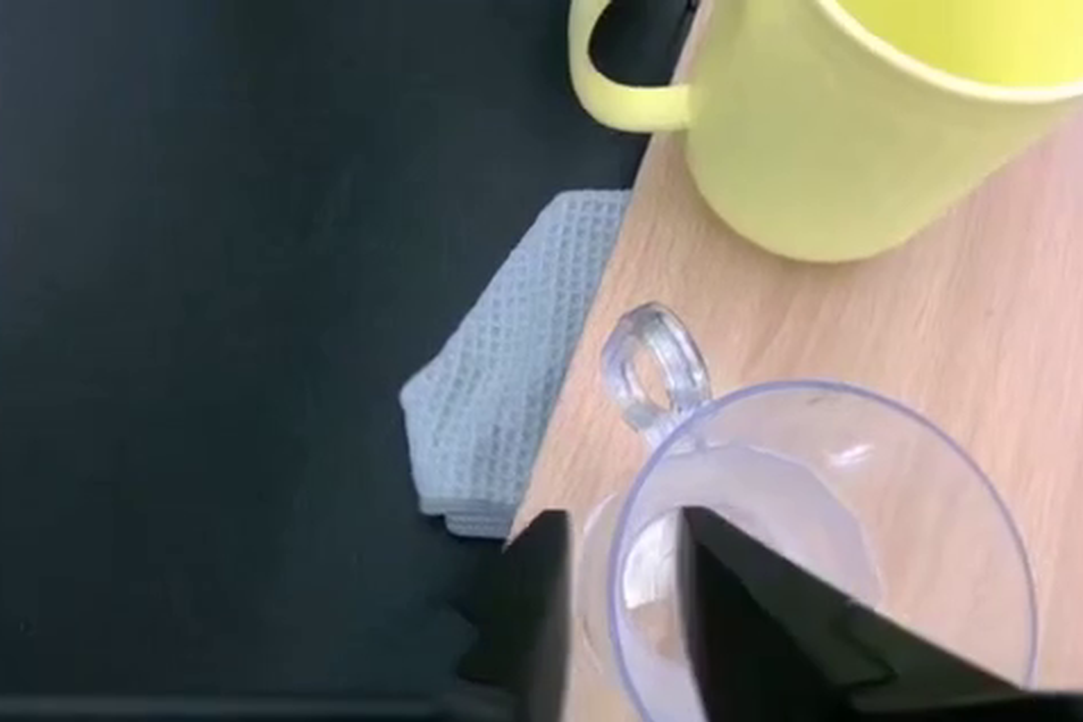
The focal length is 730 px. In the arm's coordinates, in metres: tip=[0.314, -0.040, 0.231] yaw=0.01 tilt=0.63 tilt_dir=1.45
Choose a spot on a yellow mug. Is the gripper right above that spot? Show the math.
Yellow mug: pixel (857, 103)
Going straight down, the gripper lands at: (530, 582)
Gap right in the image ≈ 0.051 m
Gap up in the image ≈ 0.086 m
Image right, in the arm's axes = (cos(yaw), sin(yaw)) = (cos(0.01), sin(0.01)) = (1.000, 0.010)
Image up, in the arm's axes = (-sin(yaw), cos(yaw)) = (-0.010, 1.000)
Move = gap right · image right + gap up · image up = 0.051 · (1.000, 0.010) + 0.086 · (-0.010, 1.000) = (0.050, 0.087) m
Goal = tip + move = (0.314, -0.040) + (0.050, 0.087) = (0.364, 0.047) m
Length of the move = √(0.050² + 0.087²) = 0.100 m
Lined up (within 0.02 m)? 0.100 ≥ 0.02, so no
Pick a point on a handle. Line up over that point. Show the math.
Handle: pixel (634, 110)
Going straight down, the gripper lands at: (530, 582)
Gap right in the image ≈ 0.017 m
Gap up in the image ≈ 0.121 m
Image right, in the arm's axes = (cos(yaw), sin(yaw)) = (cos(0.01), sin(0.01)) = (1.000, 0.010)
Image up, in the arm's axes = (-sin(yaw), cos(yaw)) = (-0.010, 1.000)
Move = gap right · image right + gap up · image up = 0.017 · (1.000, 0.010) + 0.121 · (-0.010, 1.000) = (0.016, 0.121) m
Goal = tip + move = (0.314, -0.040) + (0.016, 0.121) = (0.330, 0.081) m
Length of the move = √(0.016² + 0.121²) = 0.122 m
Lined up already (within 0.02 m)? 0.122 ≥ 0.02, so no
